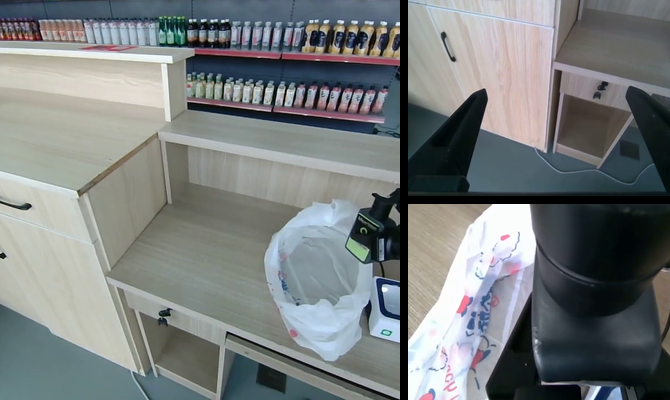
Input: what's the real distance the printed bag at [470, 327] to pixel [443, 239]
(Unit: metres) Digits only.
Output: 0.174
Input: In this image, which is closer: pixel [424, 265] or the printed bag at [470, 327]?
Output: printed bag at [470, 327]
Input: Depth to pixel [410, 346], please. (Unit: metres) Digits only.
Output: 0.242
Input: Depth reading at pixel [417, 366], in metres? Digits only.
Output: 0.236
